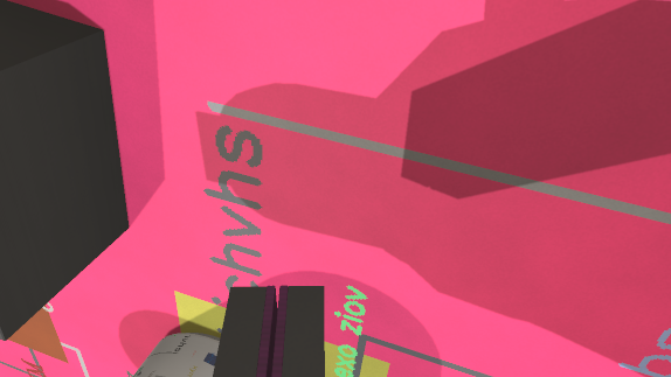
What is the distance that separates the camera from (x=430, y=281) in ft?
0.52

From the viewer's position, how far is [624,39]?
0.336 feet

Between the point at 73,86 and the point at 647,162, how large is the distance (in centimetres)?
15.4

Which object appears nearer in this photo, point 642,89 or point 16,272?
point 642,89

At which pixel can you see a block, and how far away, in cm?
[35,160], 13.6 cm

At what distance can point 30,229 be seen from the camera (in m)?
0.14

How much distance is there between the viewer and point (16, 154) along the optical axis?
0.425ft

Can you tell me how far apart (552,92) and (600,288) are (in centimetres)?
6.2

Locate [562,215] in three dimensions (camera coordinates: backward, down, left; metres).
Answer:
(-0.130, 0.007, -0.061)

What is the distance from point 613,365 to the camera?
0.15m

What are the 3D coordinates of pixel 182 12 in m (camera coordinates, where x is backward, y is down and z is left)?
(-0.133, -0.048, 0.042)

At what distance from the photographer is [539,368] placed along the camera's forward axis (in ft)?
0.54

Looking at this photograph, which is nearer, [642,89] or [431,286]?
[642,89]

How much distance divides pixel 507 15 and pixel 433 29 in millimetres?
17

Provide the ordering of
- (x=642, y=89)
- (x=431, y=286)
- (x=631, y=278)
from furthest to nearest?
(x=431, y=286) → (x=631, y=278) → (x=642, y=89)

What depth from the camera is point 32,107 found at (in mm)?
129

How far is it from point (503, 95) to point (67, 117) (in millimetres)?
122

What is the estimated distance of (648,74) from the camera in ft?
0.34
